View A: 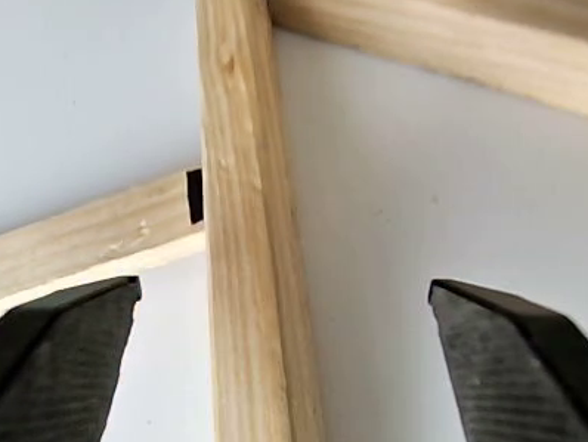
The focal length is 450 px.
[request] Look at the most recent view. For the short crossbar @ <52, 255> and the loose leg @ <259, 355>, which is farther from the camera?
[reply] It would be the short crossbar.
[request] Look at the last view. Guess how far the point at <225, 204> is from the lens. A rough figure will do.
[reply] 13 centimetres.
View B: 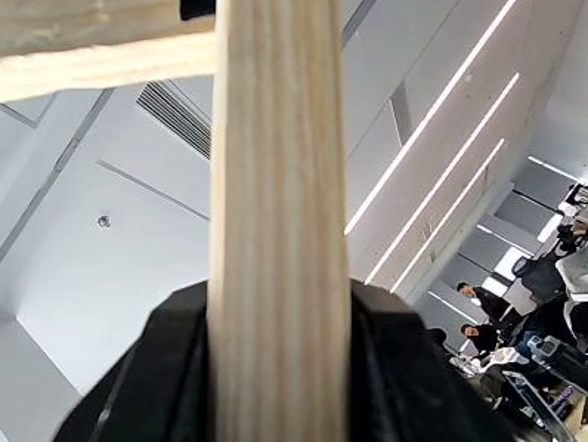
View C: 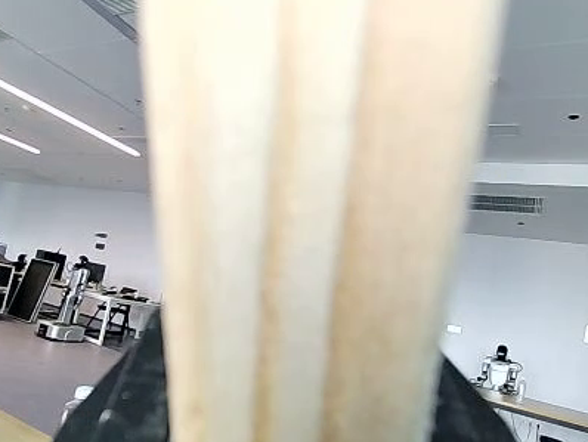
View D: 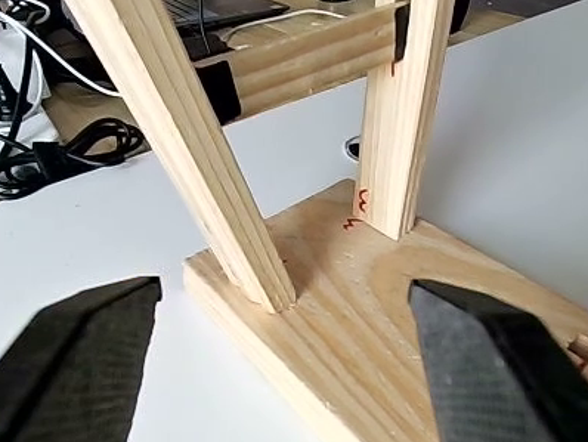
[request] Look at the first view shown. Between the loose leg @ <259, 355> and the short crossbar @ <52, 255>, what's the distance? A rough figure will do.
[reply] Around 9 centimetres, point to point.
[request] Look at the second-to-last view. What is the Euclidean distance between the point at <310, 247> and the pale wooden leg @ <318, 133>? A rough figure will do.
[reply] It comes to 1 centimetre.
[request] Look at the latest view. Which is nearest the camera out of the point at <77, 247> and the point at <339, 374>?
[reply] The nearer one is the point at <339, 374>.
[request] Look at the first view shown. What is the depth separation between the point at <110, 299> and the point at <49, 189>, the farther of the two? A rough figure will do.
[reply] Just about 9 centimetres.
